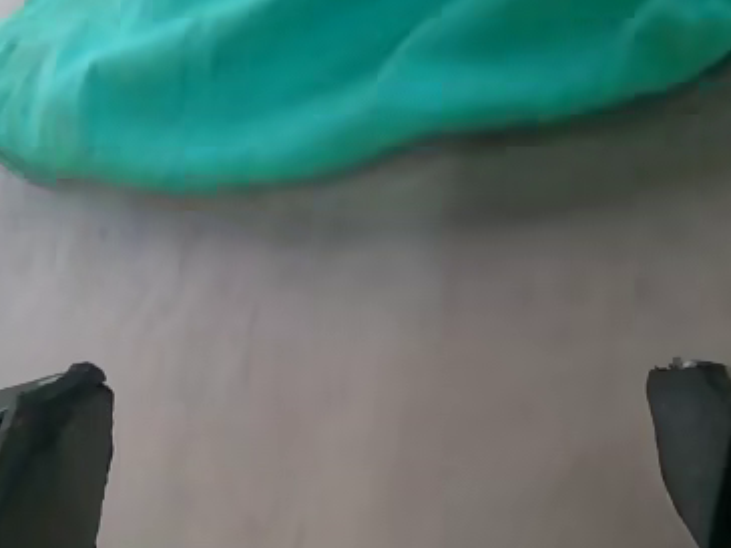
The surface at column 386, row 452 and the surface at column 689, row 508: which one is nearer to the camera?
the surface at column 689, row 508
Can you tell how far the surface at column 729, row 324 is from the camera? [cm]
approximately 11.9 centimetres
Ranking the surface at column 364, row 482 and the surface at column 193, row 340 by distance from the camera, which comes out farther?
the surface at column 193, row 340
